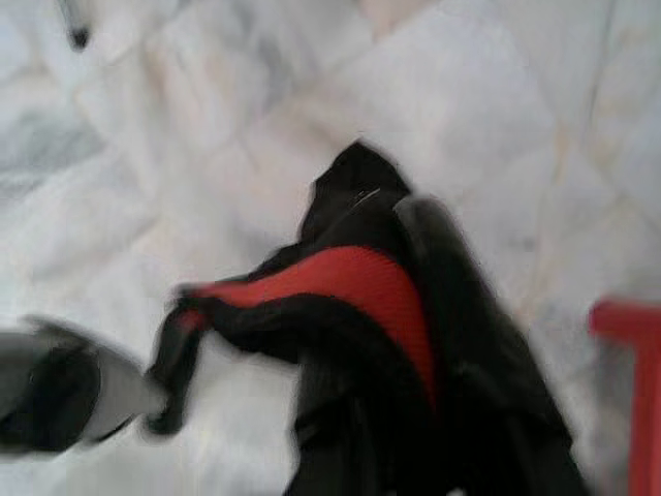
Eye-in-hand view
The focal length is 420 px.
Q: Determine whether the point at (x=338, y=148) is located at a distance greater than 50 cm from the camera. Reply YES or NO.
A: YES.
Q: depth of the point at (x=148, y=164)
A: Around 73.1 cm.
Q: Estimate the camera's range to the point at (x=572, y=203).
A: The depth is 66.2 cm.
